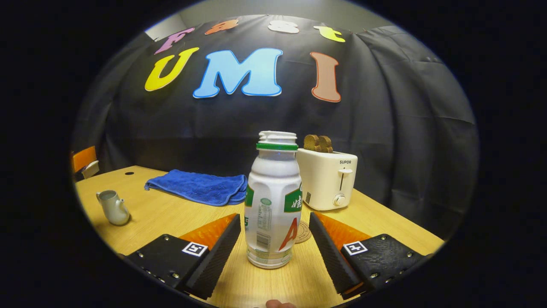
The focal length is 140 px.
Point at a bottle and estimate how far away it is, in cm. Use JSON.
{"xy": [272, 201], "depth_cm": 11.0}
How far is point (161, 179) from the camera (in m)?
0.347
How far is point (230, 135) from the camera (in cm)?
48.2
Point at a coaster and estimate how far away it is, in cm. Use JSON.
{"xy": [304, 231], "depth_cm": 23.5}
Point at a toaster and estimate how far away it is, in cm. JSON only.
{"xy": [328, 179], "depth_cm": 29.6}
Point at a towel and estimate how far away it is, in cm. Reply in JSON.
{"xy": [198, 188], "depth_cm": 35.0}
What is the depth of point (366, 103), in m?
0.506
